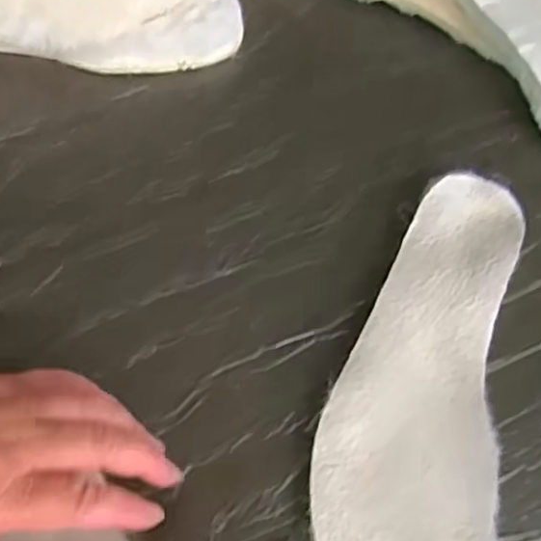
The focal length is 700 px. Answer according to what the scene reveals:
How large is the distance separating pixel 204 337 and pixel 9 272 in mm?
129

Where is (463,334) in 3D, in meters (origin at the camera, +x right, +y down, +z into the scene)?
(0.111, 0.037, 0.394)

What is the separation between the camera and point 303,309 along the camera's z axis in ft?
1.383

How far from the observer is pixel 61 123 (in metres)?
0.495

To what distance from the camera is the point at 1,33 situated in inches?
18.78

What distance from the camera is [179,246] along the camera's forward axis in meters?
0.443

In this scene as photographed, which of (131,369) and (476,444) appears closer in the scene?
(476,444)

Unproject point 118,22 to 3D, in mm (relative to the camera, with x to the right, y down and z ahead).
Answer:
(-105, -171, 492)

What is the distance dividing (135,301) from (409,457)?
18.6 cm

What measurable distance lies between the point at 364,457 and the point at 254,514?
0.066m

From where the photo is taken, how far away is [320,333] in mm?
414

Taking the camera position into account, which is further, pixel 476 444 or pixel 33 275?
pixel 33 275

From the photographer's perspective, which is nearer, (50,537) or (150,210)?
(50,537)

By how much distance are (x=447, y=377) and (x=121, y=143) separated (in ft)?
0.881

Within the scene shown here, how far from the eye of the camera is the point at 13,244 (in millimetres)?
447

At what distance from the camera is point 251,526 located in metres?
0.369

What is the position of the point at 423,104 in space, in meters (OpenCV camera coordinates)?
(0.108, -0.116, 0.485)

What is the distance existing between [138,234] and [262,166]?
0.093m

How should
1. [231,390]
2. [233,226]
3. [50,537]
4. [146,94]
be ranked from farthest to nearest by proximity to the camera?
[146,94], [233,226], [231,390], [50,537]

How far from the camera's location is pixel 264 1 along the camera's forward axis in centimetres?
53.5

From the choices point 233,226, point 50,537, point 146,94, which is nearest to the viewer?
point 50,537

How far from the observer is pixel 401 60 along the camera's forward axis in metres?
0.505

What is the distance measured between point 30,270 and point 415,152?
26.1 centimetres
